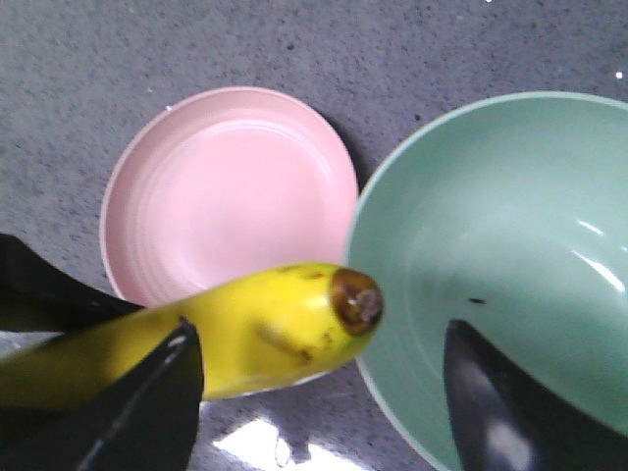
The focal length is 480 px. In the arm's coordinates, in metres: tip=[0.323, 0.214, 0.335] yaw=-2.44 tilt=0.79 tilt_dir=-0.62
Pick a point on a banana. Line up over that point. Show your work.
Banana: at (280, 326)
Spot straight below the gripper: (335, 363)
Error right in the image ≈ -0.015 m
Error up in the image ≈ 0.010 m
Image right, in the arm's axes = (cos(yaw), sin(yaw)) = (cos(-2.44), sin(-2.44)) = (-0.764, -0.645)
Image up, in the arm's axes = (-sin(yaw), cos(yaw)) = (0.645, -0.764)
Move = error right · image right + error up · image up = -0.015 · (-0.764, -0.645) + 0.010 · (0.645, -0.764) = (0.018, 0.002) m
New position = tip + move = (0.323, 0.214) + (0.018, 0.002) = (0.341, 0.216) m
Distance to move = √(0.018² + 0.002²) = 0.018 m
Already lined up (within 0.02 m)? 0.018 < 0.02, so yes
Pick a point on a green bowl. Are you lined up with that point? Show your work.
Green bowl: at (492, 221)
Spot straight below the gripper: (335, 363)
Error right in the image ≈ 0.069 m
Error up in the image ≈ 0.102 m
Image right, in the arm's axes = (cos(yaw), sin(yaw)) = (cos(-2.44), sin(-2.44)) = (-0.764, -0.645)
Image up, in the arm's axes = (-sin(yaw), cos(yaw)) = (0.645, -0.764)
Move = error right · image right + error up · image up = 0.069 · (-0.764, -0.645) + 0.102 · (0.645, -0.764) = (0.013, -0.122) m
New position = tip + move = (0.323, 0.214) + (0.013, -0.122) = (0.336, 0.092) m
Distance to move = √(0.013² + (-0.122)²) = 0.123 m
Lined up (within 0.02 m)? 0.123 ≥ 0.02, so no
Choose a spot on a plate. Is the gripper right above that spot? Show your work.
Plate: at (234, 185)
Spot straight below the gripper: (335, 363)
Error right in the image ≈ -0.112 m
Error up in the image ≈ 0.157 m
Image right, in the arm's axes = (cos(yaw), sin(yaw)) = (cos(-2.44), sin(-2.44)) = (-0.764, -0.645)
Image up, in the arm's axes = (-sin(yaw), cos(yaw)) = (0.645, -0.764)
Move = error right · image right + error up · image up = -0.112 · (-0.764, -0.645) + 0.157 · (0.645, -0.764) = (0.187, -0.048) m
New position = tip + move = (0.323, 0.214) + (0.187, -0.048) = (0.510, 0.166) m
Distance to move = √(0.187² + (-0.048)²) = 0.193 m
Lined up (within 0.02 m)? 0.193 ≥ 0.02, so no
